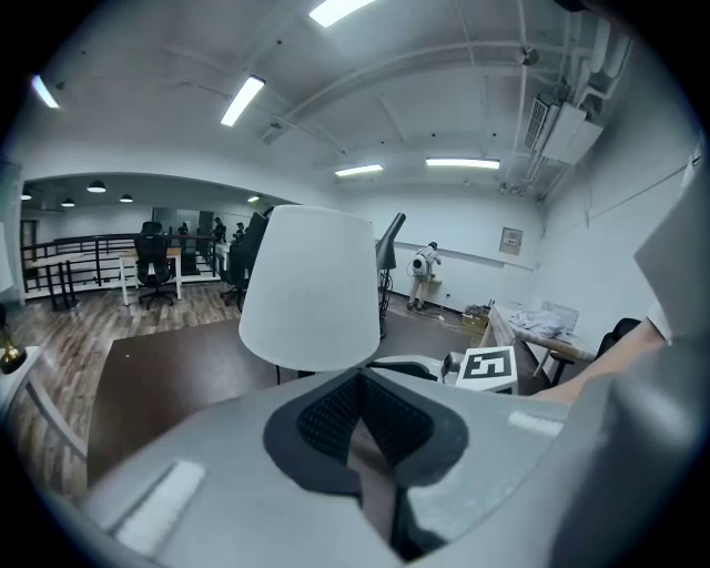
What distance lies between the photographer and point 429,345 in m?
0.63

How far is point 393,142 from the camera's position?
2.69 m

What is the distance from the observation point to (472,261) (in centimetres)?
325.5

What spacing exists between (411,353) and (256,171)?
4.39m

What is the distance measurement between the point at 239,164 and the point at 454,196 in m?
4.76

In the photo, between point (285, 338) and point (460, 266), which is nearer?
point (285, 338)

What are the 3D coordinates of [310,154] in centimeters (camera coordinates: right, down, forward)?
(-116.8, -327.6, 348.8)

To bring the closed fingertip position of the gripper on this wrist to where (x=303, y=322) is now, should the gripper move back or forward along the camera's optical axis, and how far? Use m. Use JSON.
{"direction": "forward", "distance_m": 0.049}

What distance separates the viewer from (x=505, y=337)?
1.01m

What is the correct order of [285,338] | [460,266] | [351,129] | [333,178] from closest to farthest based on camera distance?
1. [285,338]
2. [351,129]
3. [460,266]
4. [333,178]

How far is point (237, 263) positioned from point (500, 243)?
4.75 m

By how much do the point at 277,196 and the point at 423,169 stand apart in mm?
3461

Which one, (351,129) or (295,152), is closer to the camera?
(351,129)

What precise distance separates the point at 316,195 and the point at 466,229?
3948 millimetres

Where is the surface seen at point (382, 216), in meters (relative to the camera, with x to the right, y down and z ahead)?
(0.684, -1.842, 4.284)

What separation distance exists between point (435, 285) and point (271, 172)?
15.455 ft

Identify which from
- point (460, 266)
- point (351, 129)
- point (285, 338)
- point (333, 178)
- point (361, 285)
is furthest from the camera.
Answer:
point (333, 178)

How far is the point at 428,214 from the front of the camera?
363.0 centimetres

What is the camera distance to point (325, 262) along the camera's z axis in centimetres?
16.4

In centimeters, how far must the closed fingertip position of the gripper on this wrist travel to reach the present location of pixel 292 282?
10.2

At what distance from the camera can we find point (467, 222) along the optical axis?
3.17 meters

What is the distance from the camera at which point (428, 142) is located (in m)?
2.37

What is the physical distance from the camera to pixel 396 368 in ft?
0.79

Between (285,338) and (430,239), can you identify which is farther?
(430,239)

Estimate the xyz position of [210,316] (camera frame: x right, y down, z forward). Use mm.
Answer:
(-1827, 394, 1678)

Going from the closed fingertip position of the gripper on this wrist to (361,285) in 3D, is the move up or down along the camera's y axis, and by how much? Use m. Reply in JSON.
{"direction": "up", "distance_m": 0.053}

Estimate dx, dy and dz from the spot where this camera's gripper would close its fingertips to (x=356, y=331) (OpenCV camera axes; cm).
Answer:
(-0.8, -0.1, 7.8)
